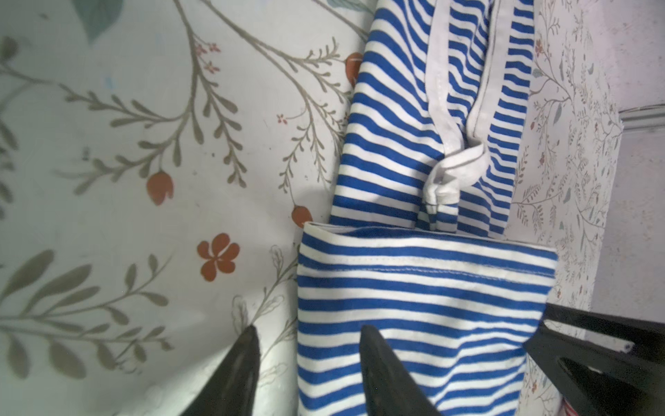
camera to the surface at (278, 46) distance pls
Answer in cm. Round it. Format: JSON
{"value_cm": 10}
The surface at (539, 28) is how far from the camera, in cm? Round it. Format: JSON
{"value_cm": 21}
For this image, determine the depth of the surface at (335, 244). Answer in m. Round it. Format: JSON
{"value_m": 0.09}
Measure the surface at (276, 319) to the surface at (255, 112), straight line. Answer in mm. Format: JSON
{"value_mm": 83}
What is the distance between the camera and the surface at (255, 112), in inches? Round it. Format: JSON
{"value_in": 4}
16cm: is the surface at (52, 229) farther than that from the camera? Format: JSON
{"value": false}
